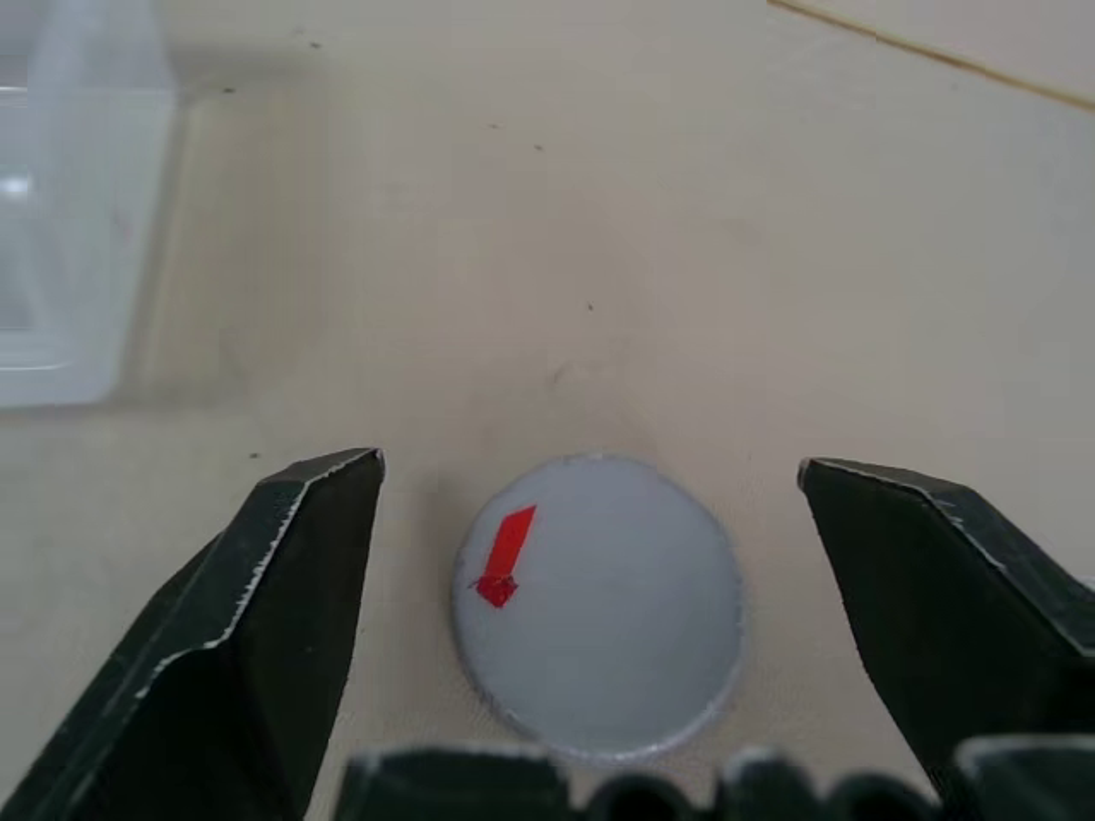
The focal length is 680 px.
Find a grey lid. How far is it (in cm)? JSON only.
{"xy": [606, 649], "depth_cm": 10.2}
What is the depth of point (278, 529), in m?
0.07
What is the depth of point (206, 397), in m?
0.12
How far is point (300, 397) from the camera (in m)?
0.13
